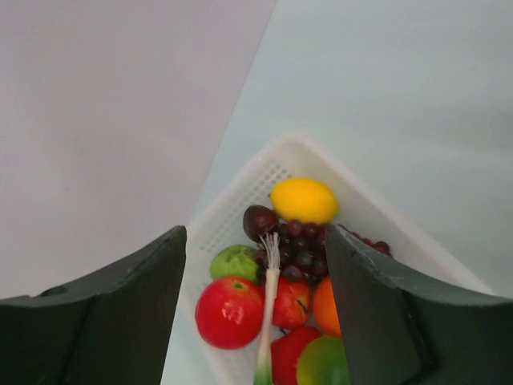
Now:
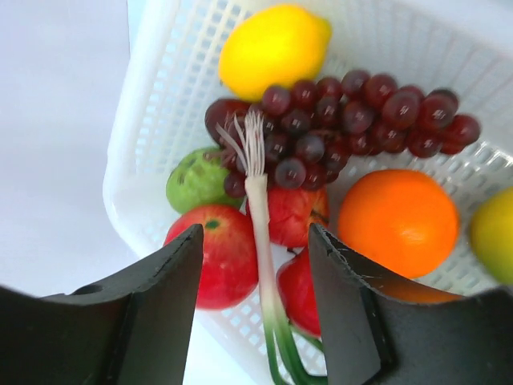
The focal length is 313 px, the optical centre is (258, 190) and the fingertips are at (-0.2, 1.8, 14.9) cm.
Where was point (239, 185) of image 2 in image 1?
[263, 274]
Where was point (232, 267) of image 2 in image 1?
[244, 317]
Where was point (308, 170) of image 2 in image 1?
[302, 272]
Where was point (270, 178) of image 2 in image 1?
[281, 272]
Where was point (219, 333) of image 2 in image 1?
[217, 369]
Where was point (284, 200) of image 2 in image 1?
[285, 288]
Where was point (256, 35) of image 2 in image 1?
[293, 189]
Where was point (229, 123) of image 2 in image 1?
[265, 234]
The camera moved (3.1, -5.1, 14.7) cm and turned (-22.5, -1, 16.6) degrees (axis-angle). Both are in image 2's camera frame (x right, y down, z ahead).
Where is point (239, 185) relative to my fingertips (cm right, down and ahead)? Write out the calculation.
In image 1: (263, 274)
Lens distortion: small
Corrected for the turn = (263, 274) rotated by (22.5, 1, -16.6) degrees = (274, 145)
Disparity in y = 145 - 185 = -40 px
Pixels from centre = 145 - 190 = -45 px
Depth = (focal length · move down - pixels from centre · move ahead) / disparity = (313 · (-5.1) - (-45) · 14.7) / (-40) = (-1596.3 - (-661.5)) / (-40) = -934.8 / (-40) = 23.4 cm
Right of the camera = (x - centre x) · depth / focal length = (239 - 258) · 23.4 / 313 = -1.4 cm
Down from the camera = (y - centre y) · depth / focal length = (185 - 190) · 23.4 / 313 = -0.4 cm
From the fingertips = (right, down, depth) - fingertips = (-1.4, -0.4, 23.4) - (-0.2, 1.8, 14.9) = (-1.2, -2.2, 8.5) cm
If I closed now, would that point be between the fingertips? no
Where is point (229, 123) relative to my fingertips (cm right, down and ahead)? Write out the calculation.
In image 1: (265, 234)
Lens distortion: small
Corrected for the turn = (265, 234) rotated by (22.5, 1, -16.6) degrees = (265, 106)
Disparity in x = 265 - 229 = 36 px
Pixels from centre = 265 - 258 = 7 px
Depth = (focal length · move right - pixels from centre · move ahead) / disparity = (313 · 3.1 - 7 · 14.7) / 36 = (970.3 - 102.9) / 36 = 867.4 / 36 = 24.1 cm
Right of the camera = (x - centre x) · depth / focal length = (229 - 258) · 24.1 / 313 = -2.2 cm
Down from the camera = (y - centre y) · depth / focal length = (123 - 190) · 24.1 / 313 = -5.2 cm
From the fingertips = (right, down, depth) - fingertips = (-2.2, -5.2, 24.1) - (-0.2, 1.8, 14.9) = (-2.0, -7.0, 9.2) cm
If I closed now, would that point be between the fingertips? no
